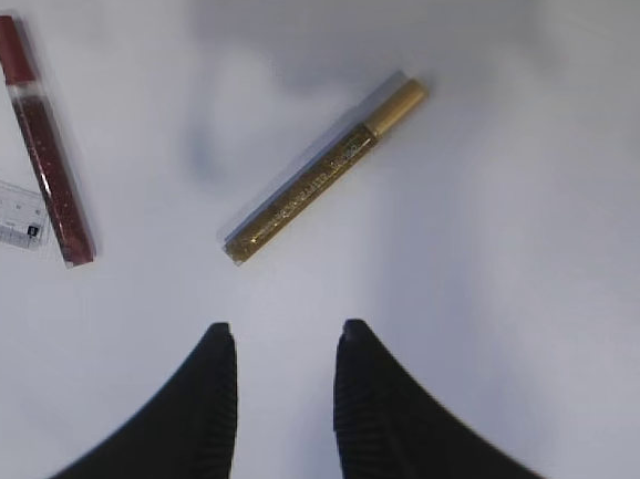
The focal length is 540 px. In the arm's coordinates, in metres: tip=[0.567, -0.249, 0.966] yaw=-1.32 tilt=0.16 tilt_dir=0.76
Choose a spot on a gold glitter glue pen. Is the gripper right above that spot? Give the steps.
Gold glitter glue pen: at (324, 170)
Going straight down, the gripper lands at: (302, 184)
Error right in the image ~ 0.012 m
Error up in the image ~ 0.006 m
Image right, in the arm's axes = (cos(yaw), sin(yaw)) = (cos(-1.32), sin(-1.32)) = (0.248, -0.969)
Image up, in the arm's axes = (-sin(yaw), cos(yaw)) = (0.969, 0.248)
Move = error right * image right + error up * image up = 0.012 * (0.248, -0.969) + 0.006 * (0.969, 0.248) = (0.009, -0.010) m
Target = tip + move = (0.567, -0.249) + (0.009, -0.010) = (0.576, -0.259) m
Distance to move = sqrt(0.009**2 + (-0.010)**2) = 0.013 m
Lined up (within 0.02 m)? 0.013 < 0.02, so yes
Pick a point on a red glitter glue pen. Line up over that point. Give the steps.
Red glitter glue pen: at (41, 137)
Going straight down, the gripper lands at: (302, 184)
Error right in the image ~ -0.135 m
Error up in the image ~ 0.022 m
Image right, in the arm's axes = (cos(yaw), sin(yaw)) = (cos(-1.32), sin(-1.32)) = (0.248, -0.969)
Image up, in the arm's axes = (-sin(yaw), cos(yaw)) = (0.969, 0.248)
Move = error right * image right + error up * image up = -0.135 * (0.248, -0.969) + 0.022 * (0.969, 0.248) = (-0.012, 0.136) m
Target = tip + move = (0.567, -0.249) + (-0.012, 0.136) = (0.555, -0.113) m
Distance to move = sqrt((-0.012)**2 + 0.136**2) = 0.137 m
Lined up already (within 0.02 m)? 0.137 >= 0.02, so no
